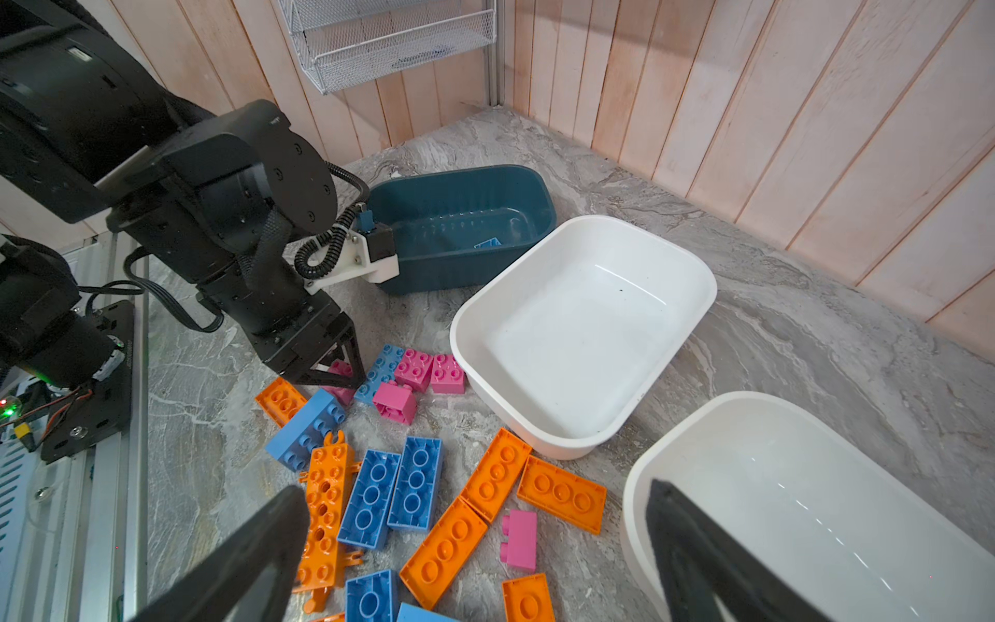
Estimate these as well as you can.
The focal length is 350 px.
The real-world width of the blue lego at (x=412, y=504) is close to 1.3 inches.
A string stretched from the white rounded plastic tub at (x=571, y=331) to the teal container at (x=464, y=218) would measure 9.2 inches.
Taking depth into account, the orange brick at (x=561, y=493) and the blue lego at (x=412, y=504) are 4.6 inches apart.
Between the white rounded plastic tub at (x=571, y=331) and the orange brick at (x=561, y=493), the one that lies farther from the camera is the white rounded plastic tub.
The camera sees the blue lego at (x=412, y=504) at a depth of 10.8 inches.
